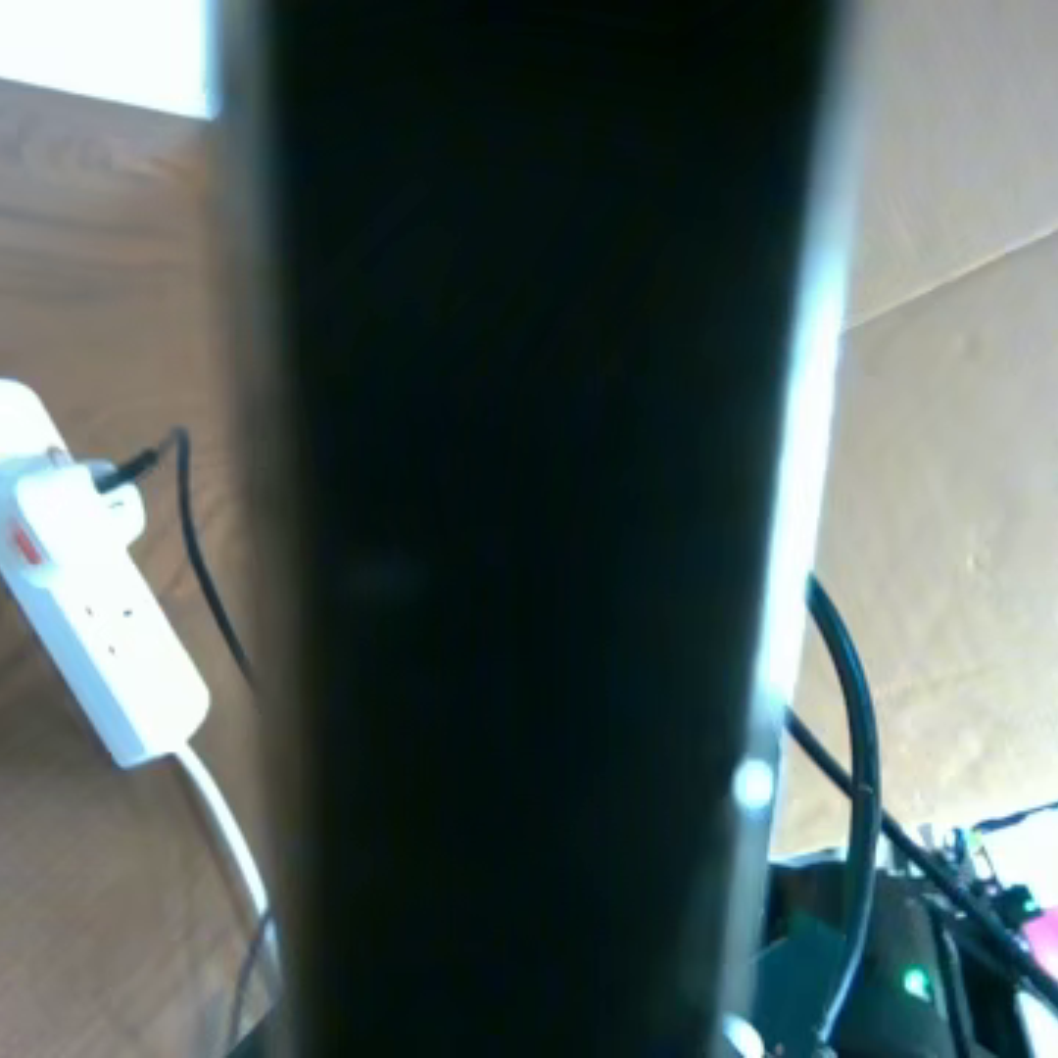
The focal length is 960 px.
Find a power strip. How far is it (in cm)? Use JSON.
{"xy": [54, 527], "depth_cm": 44.0}
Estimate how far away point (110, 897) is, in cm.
44.8
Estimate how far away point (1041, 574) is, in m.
0.719
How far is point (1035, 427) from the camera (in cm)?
69.2
